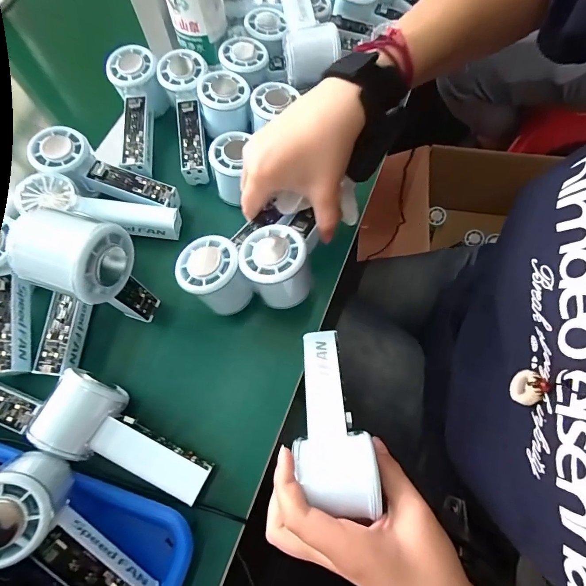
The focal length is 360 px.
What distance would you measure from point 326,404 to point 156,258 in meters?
0.24

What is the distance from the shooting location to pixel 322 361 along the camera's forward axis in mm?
317

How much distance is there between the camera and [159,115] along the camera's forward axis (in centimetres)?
47.1

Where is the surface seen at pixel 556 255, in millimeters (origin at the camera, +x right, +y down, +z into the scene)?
(167, -24, 225)

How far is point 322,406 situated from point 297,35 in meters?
0.39

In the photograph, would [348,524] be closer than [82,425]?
Yes

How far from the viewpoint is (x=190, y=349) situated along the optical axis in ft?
1.21

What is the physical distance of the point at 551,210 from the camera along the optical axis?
0.755 feet

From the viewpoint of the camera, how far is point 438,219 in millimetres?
1101

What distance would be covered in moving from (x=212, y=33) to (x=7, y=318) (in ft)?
1.24

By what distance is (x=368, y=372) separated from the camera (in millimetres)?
428

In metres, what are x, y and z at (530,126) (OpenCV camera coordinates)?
(0.609, -0.427, 0.911)

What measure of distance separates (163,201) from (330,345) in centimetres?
23.4

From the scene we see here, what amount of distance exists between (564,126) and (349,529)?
1.05 metres

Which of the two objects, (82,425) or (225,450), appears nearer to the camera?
(82,425)

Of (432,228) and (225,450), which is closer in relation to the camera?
(225,450)

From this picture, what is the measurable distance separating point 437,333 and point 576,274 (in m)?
0.21

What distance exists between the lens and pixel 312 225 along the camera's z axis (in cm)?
32.5

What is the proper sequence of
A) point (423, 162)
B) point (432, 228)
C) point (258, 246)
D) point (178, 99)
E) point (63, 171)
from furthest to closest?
point (432, 228) > point (423, 162) > point (178, 99) > point (63, 171) > point (258, 246)

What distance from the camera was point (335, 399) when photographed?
29.4 cm

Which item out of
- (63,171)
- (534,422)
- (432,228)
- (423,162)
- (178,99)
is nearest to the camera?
(534,422)

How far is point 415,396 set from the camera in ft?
1.35

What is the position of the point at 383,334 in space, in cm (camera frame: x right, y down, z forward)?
(11.5, 5.3, 45.3)
